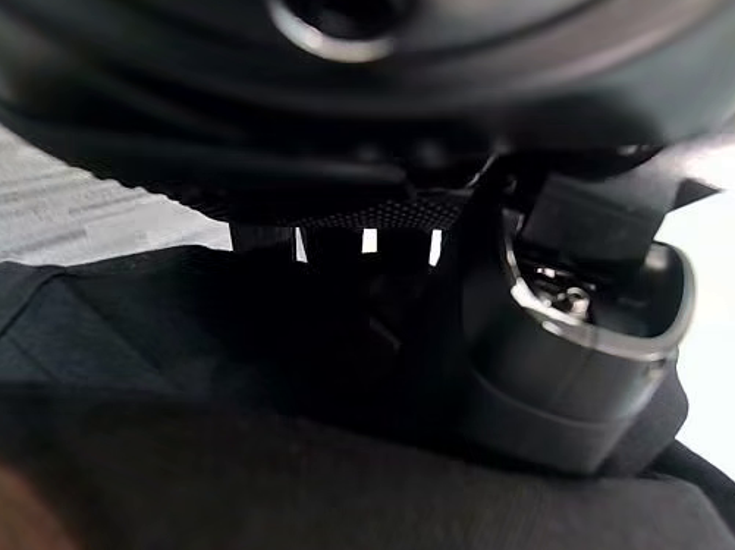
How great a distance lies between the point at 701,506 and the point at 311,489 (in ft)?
0.232

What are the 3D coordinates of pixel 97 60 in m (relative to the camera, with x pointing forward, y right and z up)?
(0.051, -0.029, 0.022)

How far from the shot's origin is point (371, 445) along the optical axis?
62mm

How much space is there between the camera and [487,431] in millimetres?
65

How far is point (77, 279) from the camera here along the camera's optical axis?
3.72 inches

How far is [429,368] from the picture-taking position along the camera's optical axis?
69 millimetres

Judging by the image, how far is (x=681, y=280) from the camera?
0.221 feet

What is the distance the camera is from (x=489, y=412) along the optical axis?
0.064m

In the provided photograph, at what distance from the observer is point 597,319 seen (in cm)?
6.7

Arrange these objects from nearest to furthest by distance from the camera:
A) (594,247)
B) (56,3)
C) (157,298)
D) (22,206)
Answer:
1. (56,3)
2. (594,247)
3. (157,298)
4. (22,206)

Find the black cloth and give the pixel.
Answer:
(341, 533)

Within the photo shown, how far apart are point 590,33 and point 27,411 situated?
78 millimetres

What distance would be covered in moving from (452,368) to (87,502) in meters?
0.049

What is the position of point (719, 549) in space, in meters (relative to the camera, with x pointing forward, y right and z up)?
(0.068, 0.060, -0.046)

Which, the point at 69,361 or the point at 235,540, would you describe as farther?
the point at 69,361

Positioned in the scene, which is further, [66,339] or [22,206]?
[22,206]

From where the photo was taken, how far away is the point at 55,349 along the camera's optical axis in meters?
0.079

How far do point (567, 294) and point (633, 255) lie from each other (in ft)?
0.041
